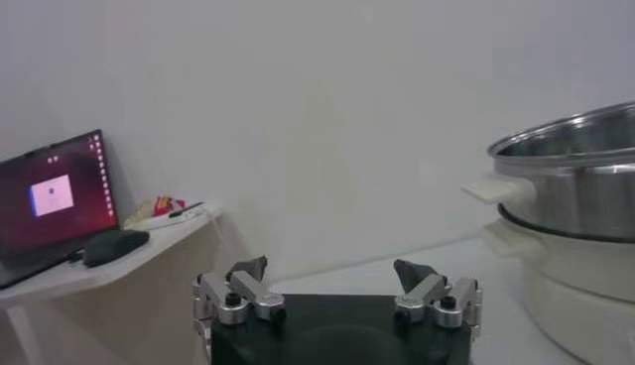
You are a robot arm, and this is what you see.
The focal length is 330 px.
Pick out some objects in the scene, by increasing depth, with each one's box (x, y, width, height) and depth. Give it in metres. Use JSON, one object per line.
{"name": "white electric steamer pot", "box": [463, 103, 172, 262], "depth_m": 0.278}
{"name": "black computer mouse", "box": [83, 230, 67, 37], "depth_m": 0.451}
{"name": "black laptop", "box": [0, 130, 119, 159], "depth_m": 0.755}

